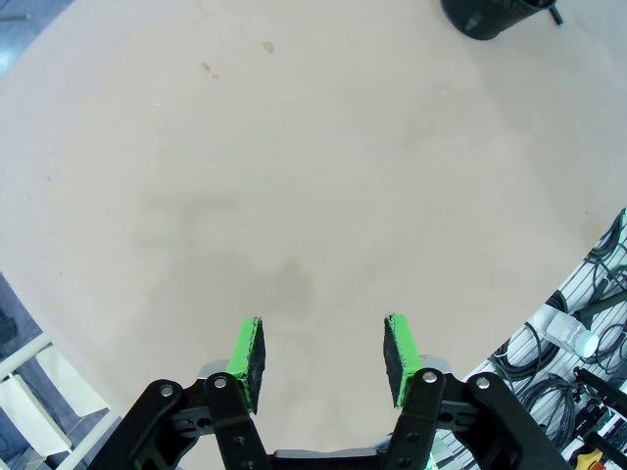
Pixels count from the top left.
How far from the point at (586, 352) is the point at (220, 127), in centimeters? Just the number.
57.7
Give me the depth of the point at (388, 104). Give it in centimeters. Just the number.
30.5
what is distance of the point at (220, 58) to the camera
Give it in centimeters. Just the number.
28.1
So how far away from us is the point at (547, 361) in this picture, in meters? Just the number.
0.546
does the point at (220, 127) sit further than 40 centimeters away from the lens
No.
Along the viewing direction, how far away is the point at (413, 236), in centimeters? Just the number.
33.2
